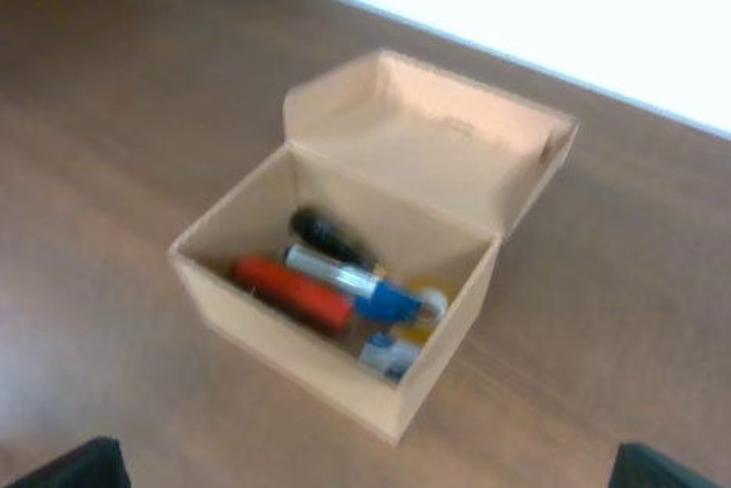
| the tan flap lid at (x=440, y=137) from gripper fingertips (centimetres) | 38.8 |
